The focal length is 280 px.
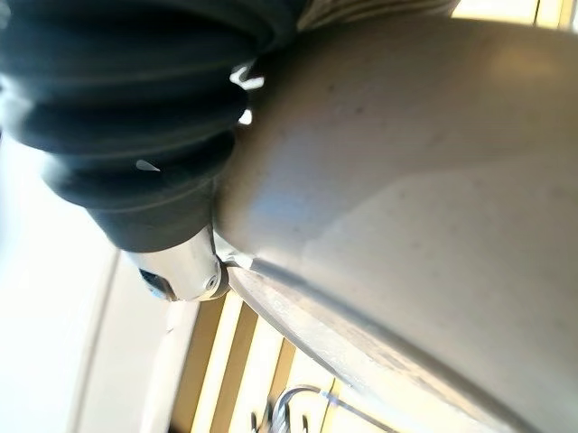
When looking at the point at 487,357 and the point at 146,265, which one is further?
the point at 146,265

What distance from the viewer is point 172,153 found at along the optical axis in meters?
0.066

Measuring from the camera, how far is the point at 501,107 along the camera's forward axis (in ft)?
0.214

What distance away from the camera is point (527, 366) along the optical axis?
0.213 ft

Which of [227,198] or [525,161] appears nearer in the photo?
[525,161]

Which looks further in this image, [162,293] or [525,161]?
[162,293]

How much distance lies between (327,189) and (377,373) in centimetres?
6.7

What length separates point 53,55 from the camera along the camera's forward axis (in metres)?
0.046

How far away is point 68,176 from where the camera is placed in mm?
63

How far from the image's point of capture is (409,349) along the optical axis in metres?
0.065

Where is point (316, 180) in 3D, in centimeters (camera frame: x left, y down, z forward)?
(-1.0, -1.2, 6.9)

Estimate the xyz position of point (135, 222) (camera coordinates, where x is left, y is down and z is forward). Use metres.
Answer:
(0.037, -0.002, 0.076)

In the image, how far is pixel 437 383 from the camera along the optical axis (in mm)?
65

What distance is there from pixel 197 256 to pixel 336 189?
0.173 feet

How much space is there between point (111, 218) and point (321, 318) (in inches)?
2.46

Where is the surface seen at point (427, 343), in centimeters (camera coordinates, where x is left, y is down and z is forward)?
(-3.3, 2.4, 6.2)

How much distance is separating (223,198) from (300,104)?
0.034 metres

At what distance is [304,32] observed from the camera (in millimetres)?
70

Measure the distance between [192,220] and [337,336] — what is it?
0.181 ft

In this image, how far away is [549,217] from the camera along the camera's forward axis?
5.3 centimetres

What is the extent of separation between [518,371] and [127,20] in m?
0.106
